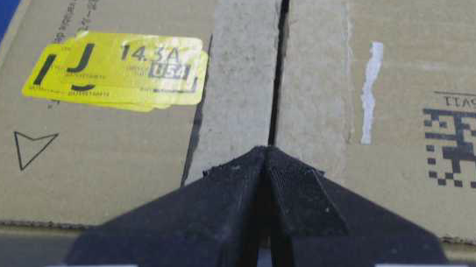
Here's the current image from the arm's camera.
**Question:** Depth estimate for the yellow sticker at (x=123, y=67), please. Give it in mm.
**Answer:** 198 mm

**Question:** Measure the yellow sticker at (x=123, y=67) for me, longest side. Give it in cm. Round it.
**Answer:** 6 cm

